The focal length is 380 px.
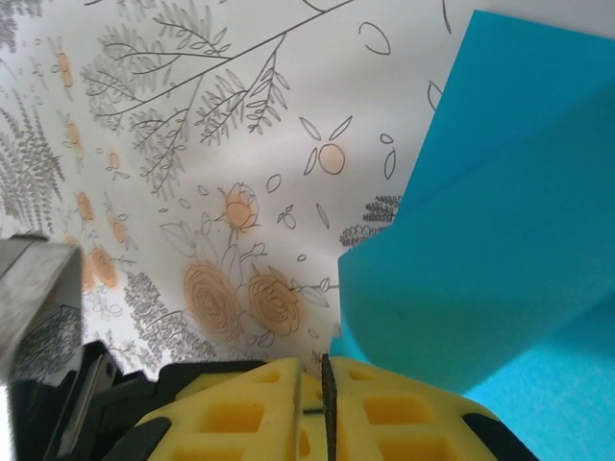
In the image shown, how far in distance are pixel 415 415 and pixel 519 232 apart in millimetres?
42

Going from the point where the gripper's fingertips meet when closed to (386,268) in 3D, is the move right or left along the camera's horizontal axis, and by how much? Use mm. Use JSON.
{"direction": "right", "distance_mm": 20}

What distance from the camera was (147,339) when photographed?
231mm

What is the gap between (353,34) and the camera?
9.7 cm

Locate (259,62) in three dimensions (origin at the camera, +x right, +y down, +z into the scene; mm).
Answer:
(-16, -53, 118)

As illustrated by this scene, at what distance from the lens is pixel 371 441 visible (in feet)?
0.183

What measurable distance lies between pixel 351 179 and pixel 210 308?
4.03 inches

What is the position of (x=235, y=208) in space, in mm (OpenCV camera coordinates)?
(-29, -8, 145)

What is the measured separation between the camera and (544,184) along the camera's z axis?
0.240 ft

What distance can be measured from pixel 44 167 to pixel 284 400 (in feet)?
0.858

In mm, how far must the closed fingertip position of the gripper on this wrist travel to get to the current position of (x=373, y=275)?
32

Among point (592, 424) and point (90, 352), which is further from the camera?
point (90, 352)

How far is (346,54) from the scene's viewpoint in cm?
10.0

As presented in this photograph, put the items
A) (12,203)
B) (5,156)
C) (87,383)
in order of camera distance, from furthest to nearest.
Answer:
(12,203)
(5,156)
(87,383)

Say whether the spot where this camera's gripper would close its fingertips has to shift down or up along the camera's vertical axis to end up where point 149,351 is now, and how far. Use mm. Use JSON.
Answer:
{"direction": "down", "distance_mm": 41}

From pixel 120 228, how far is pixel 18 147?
0.135m

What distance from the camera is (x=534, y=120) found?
7.6 centimetres

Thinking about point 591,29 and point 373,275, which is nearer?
point 591,29

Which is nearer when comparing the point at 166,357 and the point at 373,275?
the point at 373,275

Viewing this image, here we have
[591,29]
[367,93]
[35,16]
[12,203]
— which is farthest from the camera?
[12,203]

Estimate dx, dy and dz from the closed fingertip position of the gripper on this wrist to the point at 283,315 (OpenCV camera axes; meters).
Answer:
(-0.011, -0.002, 0.053)

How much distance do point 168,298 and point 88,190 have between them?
84mm

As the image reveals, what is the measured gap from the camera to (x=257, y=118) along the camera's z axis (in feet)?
0.410

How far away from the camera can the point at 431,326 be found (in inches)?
3.76

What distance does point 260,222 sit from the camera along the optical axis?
0.138 metres

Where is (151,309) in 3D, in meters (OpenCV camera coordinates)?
(-0.091, 0.046, 0.215)
